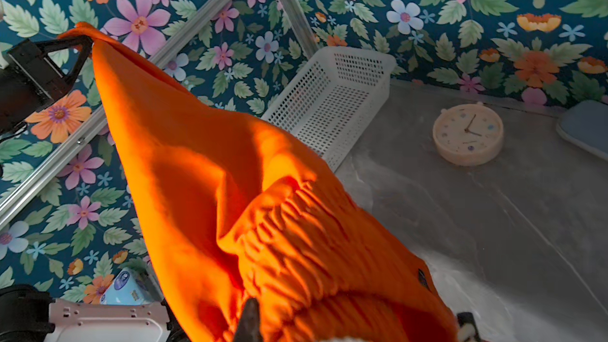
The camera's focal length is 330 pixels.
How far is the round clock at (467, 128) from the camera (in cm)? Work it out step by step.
Actual size ≈ 12.9 cm
Edge pixels: (464, 104), (472, 166)
Size in the image = sqrt((472 - 464)^2 + (166 - 104)^2) = 63 px
Depth = focal length * actual size / size in the image = 330 * 12.9 / 63 = 67.6 cm
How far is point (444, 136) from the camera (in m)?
0.68
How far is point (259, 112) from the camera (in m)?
1.04
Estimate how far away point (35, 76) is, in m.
0.37
